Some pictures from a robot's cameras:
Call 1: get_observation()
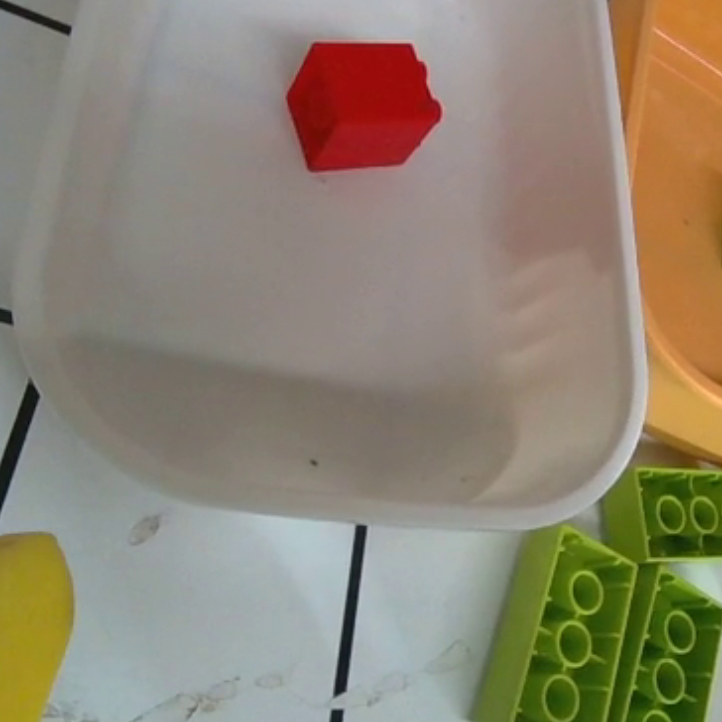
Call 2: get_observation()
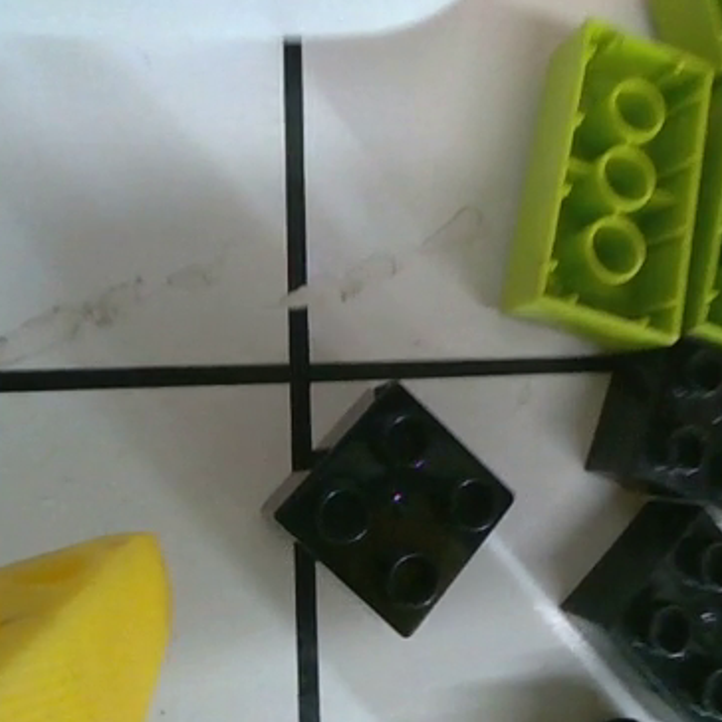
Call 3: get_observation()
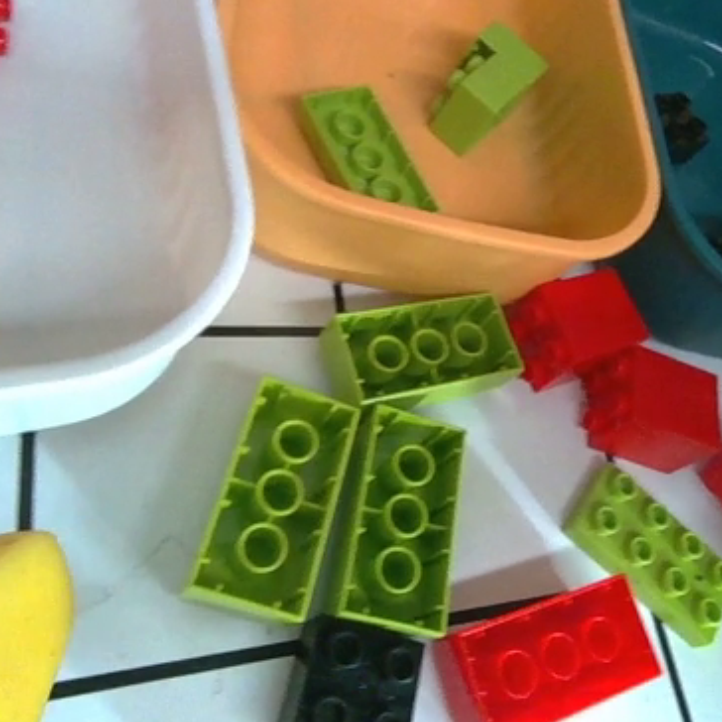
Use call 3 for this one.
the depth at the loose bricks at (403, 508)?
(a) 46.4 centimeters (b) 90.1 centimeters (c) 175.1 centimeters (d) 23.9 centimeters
(d) 23.9 centimeters
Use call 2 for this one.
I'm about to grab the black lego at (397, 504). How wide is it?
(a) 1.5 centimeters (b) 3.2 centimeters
(b) 3.2 centimeters
